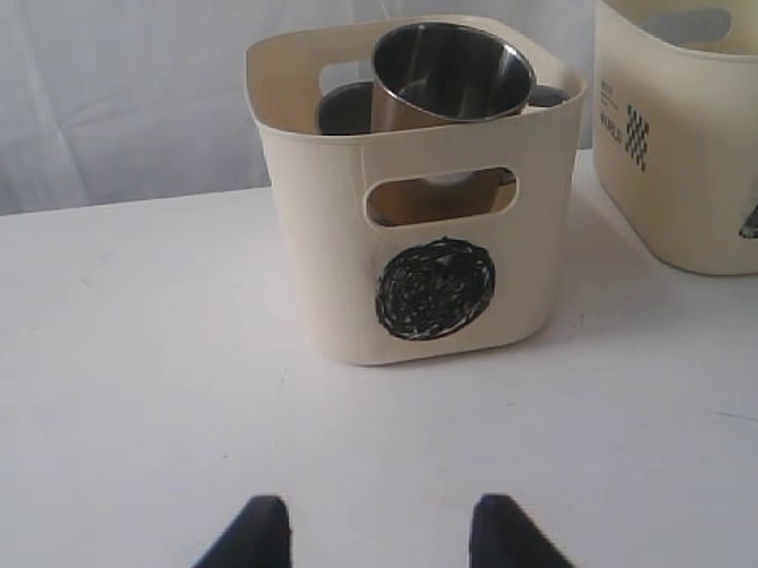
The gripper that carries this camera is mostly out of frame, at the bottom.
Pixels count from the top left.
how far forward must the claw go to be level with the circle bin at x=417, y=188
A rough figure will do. 36 cm
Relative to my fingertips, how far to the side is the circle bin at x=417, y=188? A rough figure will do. right 3 cm
